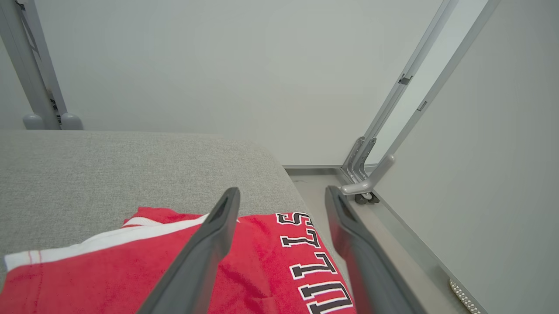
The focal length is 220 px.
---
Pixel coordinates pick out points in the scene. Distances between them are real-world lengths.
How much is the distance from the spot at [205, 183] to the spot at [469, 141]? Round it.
0.58m or so.

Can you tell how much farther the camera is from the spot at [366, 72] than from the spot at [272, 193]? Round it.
Close to 0.38m.

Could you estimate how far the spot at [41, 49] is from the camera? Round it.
The camera is 0.42m from the spot at [41, 49].

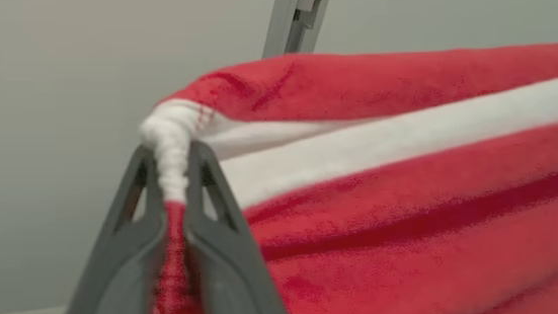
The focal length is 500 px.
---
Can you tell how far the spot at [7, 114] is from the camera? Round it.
About 0.44m from the camera.

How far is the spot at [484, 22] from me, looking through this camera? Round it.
Somewhere near 0.69m.

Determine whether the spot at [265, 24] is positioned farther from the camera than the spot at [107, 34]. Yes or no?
Yes.

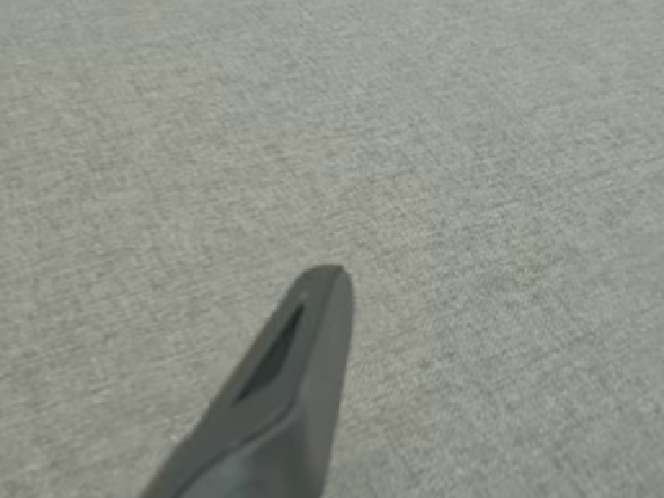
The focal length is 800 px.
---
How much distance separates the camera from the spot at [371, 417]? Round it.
Roughly 0.14m from the viewpoint.

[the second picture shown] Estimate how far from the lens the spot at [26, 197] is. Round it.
About 0.49m.

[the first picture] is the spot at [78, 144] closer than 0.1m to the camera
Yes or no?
No.

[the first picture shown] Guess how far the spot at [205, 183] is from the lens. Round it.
About 0.27m.

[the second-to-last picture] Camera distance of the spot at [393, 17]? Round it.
Roughly 0.62m.

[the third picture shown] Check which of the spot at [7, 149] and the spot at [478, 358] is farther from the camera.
Farther: the spot at [7, 149]

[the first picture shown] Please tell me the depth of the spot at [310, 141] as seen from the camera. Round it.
Looks like 0.81m.

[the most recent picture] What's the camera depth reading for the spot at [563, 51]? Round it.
0.23m.

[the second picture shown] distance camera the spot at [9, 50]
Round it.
It's roughly 0.41m from the lens.

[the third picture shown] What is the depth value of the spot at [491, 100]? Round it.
Around 0.21m.

